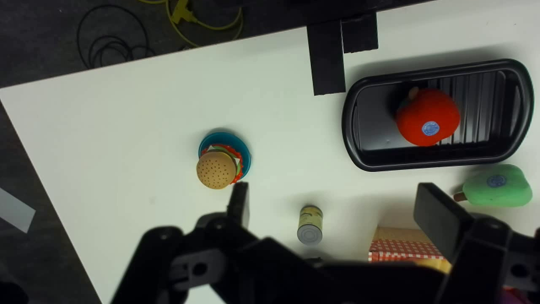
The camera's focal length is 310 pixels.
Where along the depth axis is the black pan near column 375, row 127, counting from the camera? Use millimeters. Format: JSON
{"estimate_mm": 499}
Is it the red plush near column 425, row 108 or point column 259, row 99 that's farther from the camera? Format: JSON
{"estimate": "point column 259, row 99"}
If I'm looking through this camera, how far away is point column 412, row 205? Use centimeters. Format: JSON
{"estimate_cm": 54.6}
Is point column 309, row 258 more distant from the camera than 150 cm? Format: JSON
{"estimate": false}
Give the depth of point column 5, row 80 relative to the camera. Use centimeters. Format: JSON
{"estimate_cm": 156.0}
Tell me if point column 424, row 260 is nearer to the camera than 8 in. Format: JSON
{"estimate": false}
